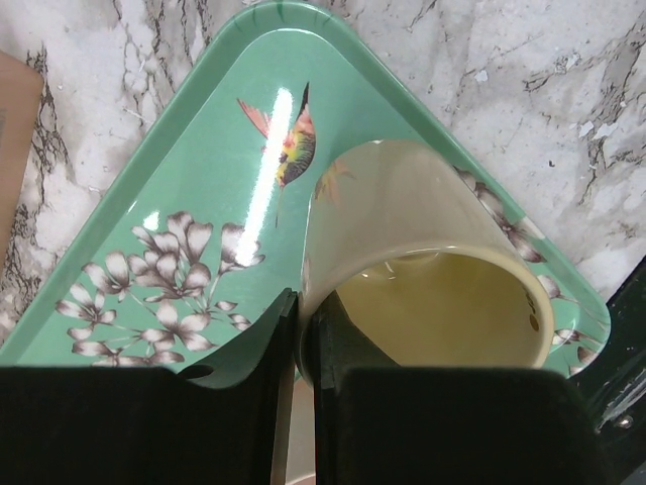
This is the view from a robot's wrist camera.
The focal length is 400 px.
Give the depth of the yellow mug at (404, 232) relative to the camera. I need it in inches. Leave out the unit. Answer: 4.5
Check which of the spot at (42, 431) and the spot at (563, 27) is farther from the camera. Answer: spot at (563, 27)
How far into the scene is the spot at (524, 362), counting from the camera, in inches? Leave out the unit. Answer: 5.2
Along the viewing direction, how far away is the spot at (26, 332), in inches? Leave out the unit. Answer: 11.1
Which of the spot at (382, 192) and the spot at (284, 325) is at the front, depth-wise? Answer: spot at (284, 325)
